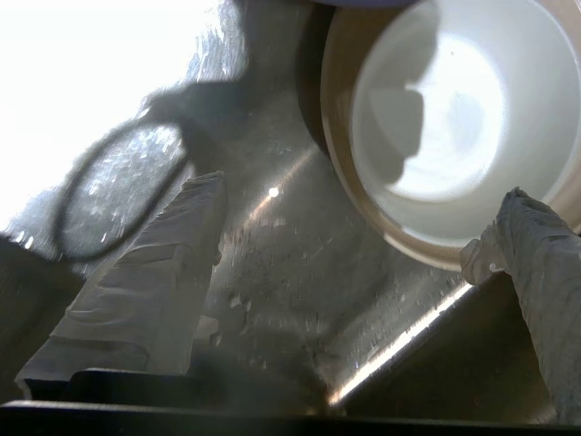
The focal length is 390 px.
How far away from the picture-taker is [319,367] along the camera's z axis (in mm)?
309

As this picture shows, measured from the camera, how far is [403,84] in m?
0.205

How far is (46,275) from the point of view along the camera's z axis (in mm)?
213

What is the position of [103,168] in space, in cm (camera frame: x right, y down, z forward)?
(-9.2, -2.5, 20.2)

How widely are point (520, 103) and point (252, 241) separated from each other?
0.594ft

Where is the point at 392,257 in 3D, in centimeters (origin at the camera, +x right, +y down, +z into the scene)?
(7.5, 2.9, 28.3)

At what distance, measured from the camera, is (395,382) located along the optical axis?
318 millimetres

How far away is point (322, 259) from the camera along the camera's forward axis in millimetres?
267

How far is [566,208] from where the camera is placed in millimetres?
230

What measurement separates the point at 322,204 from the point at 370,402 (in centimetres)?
18.6

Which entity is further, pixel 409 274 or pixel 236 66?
pixel 409 274

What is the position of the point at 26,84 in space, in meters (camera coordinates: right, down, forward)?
(-0.113, -0.058, 0.179)

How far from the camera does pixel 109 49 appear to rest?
0.600 feet

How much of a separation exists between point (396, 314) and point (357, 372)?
61 mm

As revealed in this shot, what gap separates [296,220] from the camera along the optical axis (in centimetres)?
24.9

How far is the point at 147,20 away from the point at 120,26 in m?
0.012

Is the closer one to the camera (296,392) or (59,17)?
(59,17)

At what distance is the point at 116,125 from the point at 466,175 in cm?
19.7

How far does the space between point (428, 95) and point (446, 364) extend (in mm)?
207

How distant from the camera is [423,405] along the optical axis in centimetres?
29.2
